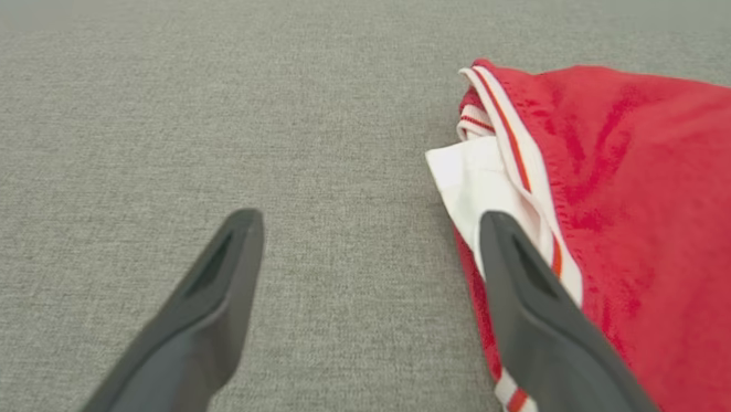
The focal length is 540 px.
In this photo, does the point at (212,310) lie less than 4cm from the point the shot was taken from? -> no
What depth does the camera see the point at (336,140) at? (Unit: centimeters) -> 25.0cm
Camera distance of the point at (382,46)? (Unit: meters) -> 0.321m
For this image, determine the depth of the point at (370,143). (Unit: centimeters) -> 24.9cm
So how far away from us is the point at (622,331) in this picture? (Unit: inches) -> 6.0in
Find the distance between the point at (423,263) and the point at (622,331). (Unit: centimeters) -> 7.1cm
